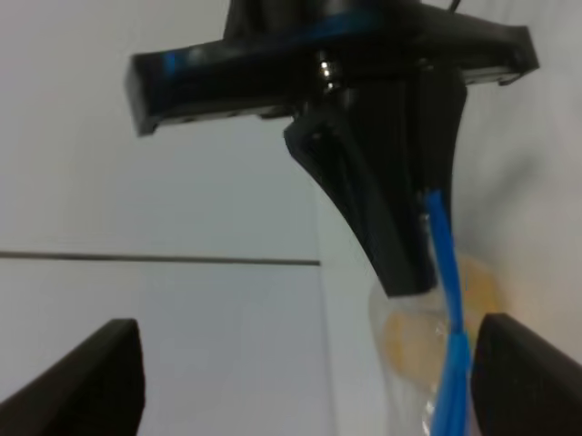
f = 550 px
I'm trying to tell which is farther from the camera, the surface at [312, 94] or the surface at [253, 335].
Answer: the surface at [253, 335]
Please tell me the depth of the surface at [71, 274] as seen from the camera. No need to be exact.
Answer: 0.60 meters
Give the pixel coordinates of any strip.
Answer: [453, 301]
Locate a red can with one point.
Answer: not found
